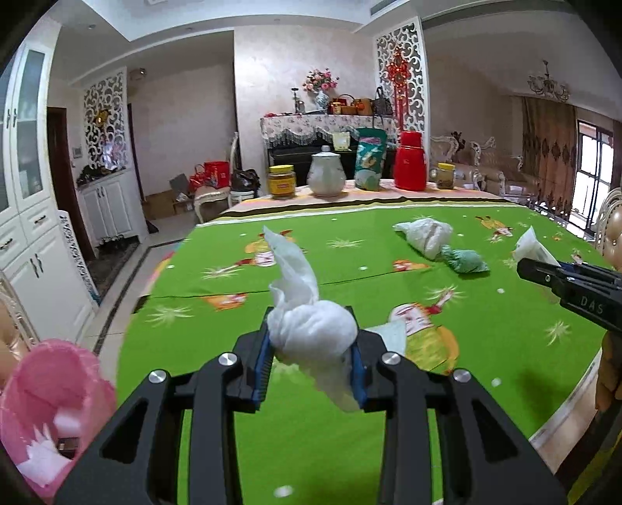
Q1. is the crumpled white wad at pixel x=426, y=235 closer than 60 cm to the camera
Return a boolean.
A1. True

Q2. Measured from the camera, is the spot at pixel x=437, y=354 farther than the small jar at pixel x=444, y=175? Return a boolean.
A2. False

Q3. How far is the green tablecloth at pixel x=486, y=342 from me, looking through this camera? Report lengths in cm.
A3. 21.5 cm.

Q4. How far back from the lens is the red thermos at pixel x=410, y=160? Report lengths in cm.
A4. 80.9 cm.

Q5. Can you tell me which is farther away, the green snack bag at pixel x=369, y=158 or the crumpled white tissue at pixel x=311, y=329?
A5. The green snack bag.

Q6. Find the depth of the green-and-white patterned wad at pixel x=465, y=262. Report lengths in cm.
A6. 33.4 cm.

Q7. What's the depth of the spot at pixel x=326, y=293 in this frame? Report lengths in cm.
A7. 33.1 cm.

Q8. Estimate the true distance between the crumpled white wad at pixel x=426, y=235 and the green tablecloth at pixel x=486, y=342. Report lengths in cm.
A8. 22.8 cm.

